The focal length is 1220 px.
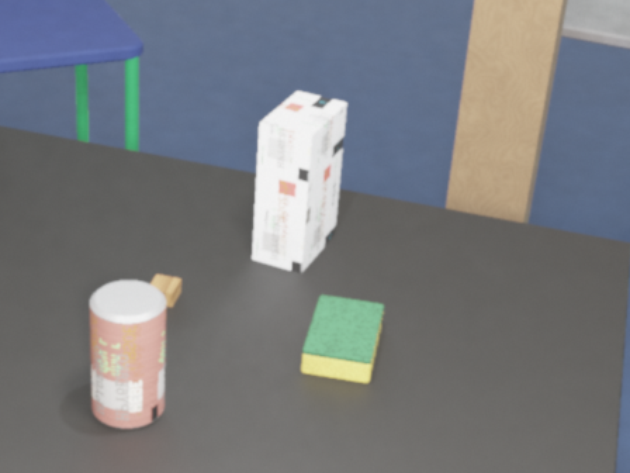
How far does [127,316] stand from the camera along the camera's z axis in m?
1.05

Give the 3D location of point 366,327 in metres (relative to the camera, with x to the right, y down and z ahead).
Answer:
(0.052, 0.091, 1.233)

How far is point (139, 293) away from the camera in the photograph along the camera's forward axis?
42.71 inches

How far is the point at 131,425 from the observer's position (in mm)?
1107

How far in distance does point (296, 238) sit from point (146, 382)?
0.32 meters

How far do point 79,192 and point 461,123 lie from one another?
100.3 centimetres

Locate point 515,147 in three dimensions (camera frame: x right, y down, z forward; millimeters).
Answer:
(377, -168, 2302)

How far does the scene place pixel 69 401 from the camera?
3.741ft

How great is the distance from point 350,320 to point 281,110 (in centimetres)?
25.0

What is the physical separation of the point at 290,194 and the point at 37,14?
1.46 m

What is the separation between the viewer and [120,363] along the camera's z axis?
1.07 m

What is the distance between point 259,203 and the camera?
1.35 meters

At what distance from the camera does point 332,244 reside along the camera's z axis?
1.43 m

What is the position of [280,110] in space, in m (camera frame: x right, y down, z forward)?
(-0.037, -0.137, 1.331)

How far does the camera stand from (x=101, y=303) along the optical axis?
1067 millimetres

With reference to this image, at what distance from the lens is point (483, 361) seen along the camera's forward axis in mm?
1245

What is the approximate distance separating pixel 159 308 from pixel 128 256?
31.3 centimetres
